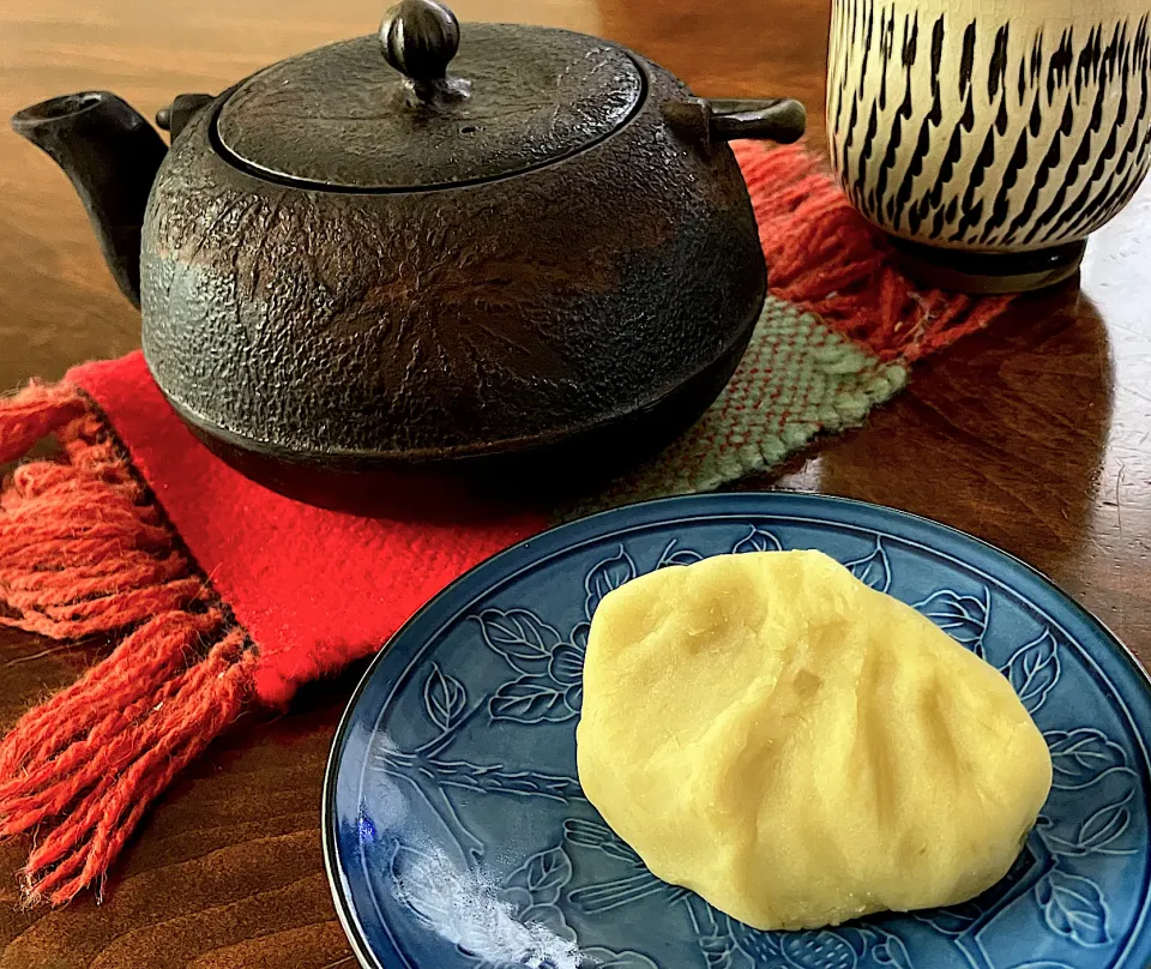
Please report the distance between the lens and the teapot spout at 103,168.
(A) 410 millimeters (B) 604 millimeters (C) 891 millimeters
(A)

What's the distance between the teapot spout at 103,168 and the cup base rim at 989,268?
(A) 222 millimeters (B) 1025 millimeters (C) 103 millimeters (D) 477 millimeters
(A)

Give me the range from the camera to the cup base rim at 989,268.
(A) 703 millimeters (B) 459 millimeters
(B)

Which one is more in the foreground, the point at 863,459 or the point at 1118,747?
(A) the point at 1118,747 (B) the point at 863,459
(A)

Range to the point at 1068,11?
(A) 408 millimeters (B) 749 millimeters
(A)

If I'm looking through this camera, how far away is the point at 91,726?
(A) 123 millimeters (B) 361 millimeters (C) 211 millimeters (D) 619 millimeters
(B)

